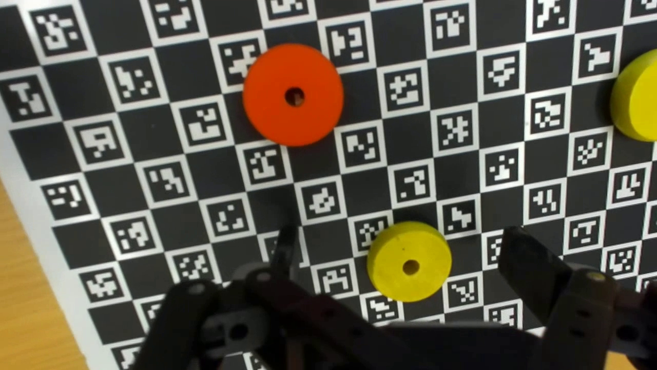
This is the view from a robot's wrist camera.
**Is it wrong to say that the round yellow block near (409,257) sits left of the round orange block near (293,95) from the camera's point of view?**
Yes.

**If you rotated this photo by 180 degrees, would the round orange block near (293,95) be the lower of the two, compared with the round yellow block near (409,257)?**
Yes.

**In the camera's view, which way would the round orange block near (293,95) need to slide to line up with the round yellow block near (409,257): right or left?**
Right.

